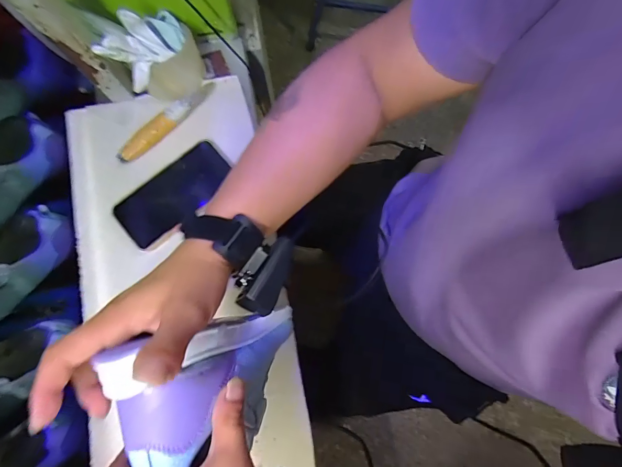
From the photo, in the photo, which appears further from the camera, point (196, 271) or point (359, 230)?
point (359, 230)

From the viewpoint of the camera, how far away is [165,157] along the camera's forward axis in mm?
492

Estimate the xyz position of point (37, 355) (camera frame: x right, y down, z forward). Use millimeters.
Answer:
(-363, 163, 465)

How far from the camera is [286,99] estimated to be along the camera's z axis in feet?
0.97

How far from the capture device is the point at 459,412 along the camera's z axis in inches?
22.82

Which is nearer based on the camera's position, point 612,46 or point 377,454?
point 612,46

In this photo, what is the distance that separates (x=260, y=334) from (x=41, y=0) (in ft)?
1.27

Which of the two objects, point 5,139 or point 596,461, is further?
point 5,139

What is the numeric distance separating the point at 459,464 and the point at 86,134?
1358 millimetres

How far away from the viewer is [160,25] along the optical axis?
0.47 meters

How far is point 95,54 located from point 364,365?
24.07 inches

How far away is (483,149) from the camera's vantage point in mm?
260

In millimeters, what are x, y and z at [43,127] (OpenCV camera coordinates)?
(-395, -157, 517)

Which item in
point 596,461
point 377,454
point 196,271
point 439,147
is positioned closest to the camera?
point 196,271

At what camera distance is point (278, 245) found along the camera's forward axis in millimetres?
318

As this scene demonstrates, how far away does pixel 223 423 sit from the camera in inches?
9.46

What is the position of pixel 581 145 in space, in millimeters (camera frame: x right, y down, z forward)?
(156, -50, 201)

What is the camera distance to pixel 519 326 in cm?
26.7

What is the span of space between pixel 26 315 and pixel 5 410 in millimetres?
134

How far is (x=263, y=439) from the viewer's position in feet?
1.45

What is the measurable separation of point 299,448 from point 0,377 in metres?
0.39

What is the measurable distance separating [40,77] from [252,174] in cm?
48.1

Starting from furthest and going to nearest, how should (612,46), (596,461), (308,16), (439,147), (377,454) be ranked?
1. (308,16)
2. (377,454)
3. (439,147)
4. (596,461)
5. (612,46)
